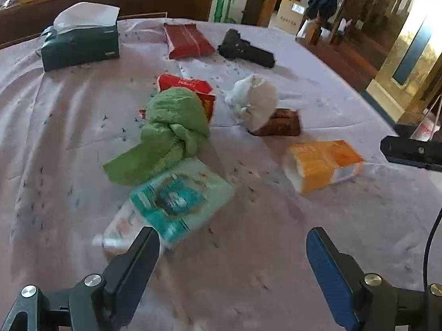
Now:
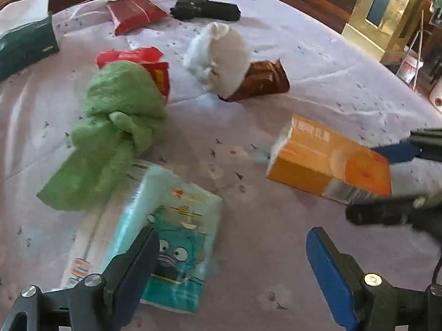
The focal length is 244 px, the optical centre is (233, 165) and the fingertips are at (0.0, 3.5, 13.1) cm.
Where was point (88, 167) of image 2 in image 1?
[147, 156]
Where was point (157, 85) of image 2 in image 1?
[205, 111]
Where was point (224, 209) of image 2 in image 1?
[237, 210]
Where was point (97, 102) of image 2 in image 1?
[163, 114]
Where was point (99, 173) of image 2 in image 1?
[156, 162]
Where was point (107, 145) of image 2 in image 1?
[166, 145]
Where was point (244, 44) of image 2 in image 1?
[275, 93]
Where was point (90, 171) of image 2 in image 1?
[148, 159]
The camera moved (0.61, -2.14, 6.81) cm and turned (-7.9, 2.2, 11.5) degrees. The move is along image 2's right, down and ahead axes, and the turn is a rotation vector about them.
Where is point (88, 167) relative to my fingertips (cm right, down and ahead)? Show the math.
Same point in image 1: (147, 156)
Lens distortion: too large to triangulate
Estimated depth ≈ 13.4 cm
Right of the camera ≈ -9.1 cm
Down from the camera ≈ 0.1 cm
Offset = (right, down, depth) − fingertips = (-9.1, 0.1, 13.4) − (0.0, 3.5, 13.1) = (-9.1, -3.4, 0.3) cm
Between the fingers? no
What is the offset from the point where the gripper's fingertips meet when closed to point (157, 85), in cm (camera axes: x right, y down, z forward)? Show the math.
Same point in image 1: (205, 111)
Lens distortion: too large to triangulate
Estimated depth ≈ 19.6 cm
Right of the camera ≈ -6.6 cm
Down from the camera ≈ -7.0 cm
Offset = (right, down, depth) − fingertips = (-6.6, -7.0, 19.6) − (0.0, 3.5, 13.1) = (-6.6, -10.5, 6.5) cm
Between the fingers? no
